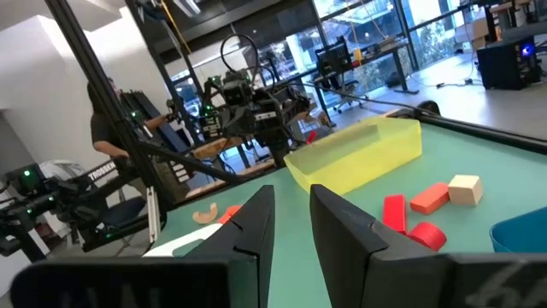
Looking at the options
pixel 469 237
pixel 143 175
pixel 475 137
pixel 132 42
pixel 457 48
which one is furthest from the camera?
pixel 457 48

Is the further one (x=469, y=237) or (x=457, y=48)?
(x=457, y=48)

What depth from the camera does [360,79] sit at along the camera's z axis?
444.2 cm

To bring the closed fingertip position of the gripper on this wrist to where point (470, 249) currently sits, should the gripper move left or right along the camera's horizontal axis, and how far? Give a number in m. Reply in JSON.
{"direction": "right", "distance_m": 0.208}

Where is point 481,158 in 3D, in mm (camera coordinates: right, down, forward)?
(344, 9, 453)

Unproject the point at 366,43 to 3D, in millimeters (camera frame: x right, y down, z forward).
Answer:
(1392, -1636, 4121)

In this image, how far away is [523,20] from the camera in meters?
3.299

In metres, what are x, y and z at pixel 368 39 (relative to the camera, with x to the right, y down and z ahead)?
(1.426, -1.682, 4.107)

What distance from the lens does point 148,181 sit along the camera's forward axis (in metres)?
0.765

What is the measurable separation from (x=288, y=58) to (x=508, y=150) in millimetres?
3886

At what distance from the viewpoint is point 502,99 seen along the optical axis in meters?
2.856

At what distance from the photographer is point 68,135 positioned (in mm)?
3733

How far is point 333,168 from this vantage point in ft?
1.676

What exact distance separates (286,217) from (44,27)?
4402 mm

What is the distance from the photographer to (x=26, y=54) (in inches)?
136.88

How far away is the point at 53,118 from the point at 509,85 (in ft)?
18.511

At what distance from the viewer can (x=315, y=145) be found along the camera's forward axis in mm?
685

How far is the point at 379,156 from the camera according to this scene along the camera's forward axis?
1.735 feet

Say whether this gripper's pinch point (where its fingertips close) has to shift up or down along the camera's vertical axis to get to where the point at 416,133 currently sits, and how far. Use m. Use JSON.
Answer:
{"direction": "up", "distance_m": 0.056}

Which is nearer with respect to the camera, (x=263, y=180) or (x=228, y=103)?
(x=228, y=103)

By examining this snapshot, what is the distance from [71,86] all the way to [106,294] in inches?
176.95

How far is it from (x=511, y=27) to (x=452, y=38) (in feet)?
2.789

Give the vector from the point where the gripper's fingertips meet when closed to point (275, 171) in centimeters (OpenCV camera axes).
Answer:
(-0.2, 3.3, 68.9)

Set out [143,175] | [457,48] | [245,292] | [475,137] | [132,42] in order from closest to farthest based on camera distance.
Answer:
[245,292] < [475,137] < [143,175] < [132,42] < [457,48]

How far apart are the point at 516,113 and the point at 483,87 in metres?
1.180

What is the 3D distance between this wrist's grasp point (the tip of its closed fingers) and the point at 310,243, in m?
0.346

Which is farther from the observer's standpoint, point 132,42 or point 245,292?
point 132,42
